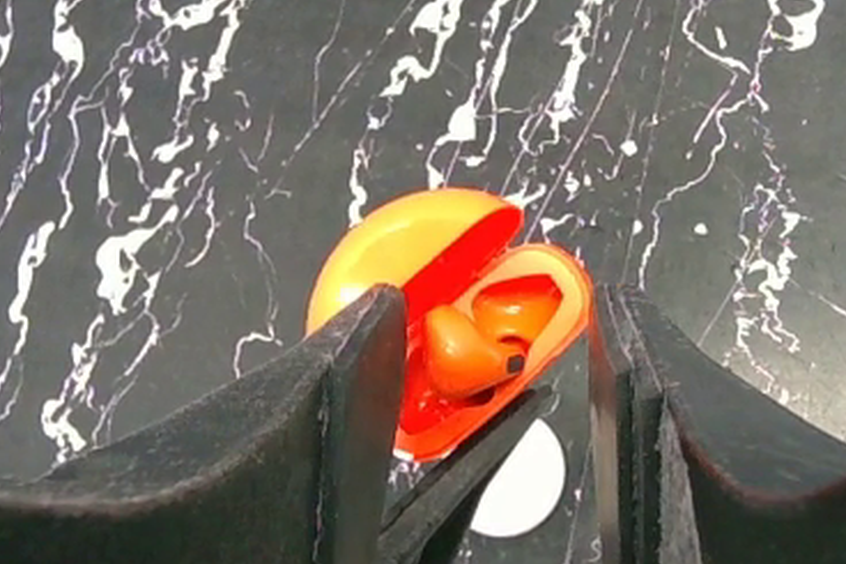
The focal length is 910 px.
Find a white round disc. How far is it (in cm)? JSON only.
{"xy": [525, 491], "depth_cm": 35.3}
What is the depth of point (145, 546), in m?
0.049
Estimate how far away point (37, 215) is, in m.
0.470
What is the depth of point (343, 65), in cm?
45.0
